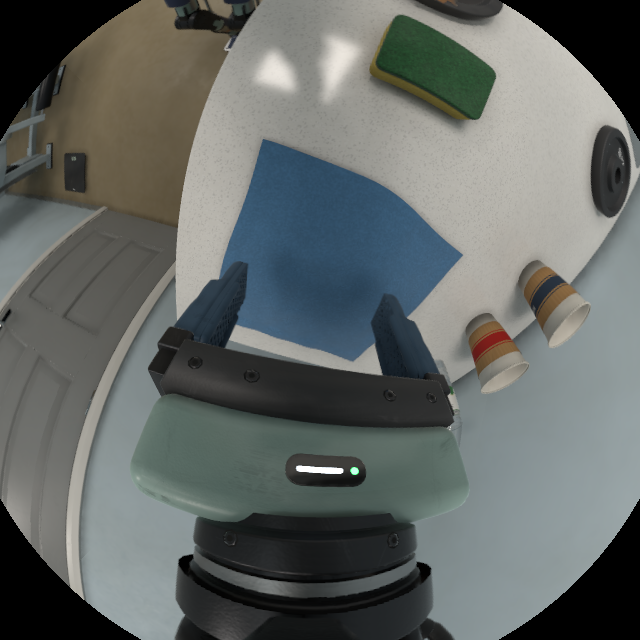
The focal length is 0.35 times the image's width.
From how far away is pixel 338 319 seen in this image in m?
0.306

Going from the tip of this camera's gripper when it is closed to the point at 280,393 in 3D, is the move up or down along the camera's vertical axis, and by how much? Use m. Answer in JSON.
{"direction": "down", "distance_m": 0.038}

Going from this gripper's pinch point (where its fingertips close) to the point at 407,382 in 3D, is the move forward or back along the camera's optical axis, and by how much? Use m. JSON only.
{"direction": "back", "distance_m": 0.080}

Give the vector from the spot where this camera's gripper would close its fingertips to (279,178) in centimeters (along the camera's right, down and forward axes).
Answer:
(-3.3, -11.1, 1.8)

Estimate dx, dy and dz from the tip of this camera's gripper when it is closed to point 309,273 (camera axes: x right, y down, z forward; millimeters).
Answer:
(-8, -36, 97)

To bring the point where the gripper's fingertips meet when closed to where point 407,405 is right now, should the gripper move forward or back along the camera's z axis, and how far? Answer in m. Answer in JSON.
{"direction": "back", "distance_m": 0.089}

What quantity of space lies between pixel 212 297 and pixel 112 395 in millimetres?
727

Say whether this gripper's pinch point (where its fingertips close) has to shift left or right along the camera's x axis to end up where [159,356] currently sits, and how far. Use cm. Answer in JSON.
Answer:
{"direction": "left", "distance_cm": 5.4}

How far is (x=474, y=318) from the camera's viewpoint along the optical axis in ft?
0.999

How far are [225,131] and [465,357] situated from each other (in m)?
0.533

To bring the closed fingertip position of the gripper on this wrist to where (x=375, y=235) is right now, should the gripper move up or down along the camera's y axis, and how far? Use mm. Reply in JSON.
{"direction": "up", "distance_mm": 70}

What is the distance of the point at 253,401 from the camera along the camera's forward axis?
5.3 cm

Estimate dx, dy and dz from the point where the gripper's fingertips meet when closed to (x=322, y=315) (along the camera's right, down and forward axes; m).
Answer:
(0.008, 0.012, 0.148)

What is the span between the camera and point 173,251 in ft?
3.030

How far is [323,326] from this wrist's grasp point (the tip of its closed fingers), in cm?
16.7

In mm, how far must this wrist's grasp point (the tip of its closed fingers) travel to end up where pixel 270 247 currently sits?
104

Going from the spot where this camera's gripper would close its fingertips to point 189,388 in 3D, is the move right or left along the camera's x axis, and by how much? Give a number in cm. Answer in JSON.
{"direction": "left", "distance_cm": 3.1}

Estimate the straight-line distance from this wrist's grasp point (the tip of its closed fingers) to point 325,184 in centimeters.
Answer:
10.8

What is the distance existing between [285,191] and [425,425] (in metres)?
0.206

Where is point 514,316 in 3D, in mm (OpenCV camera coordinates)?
(367, -7, 303)
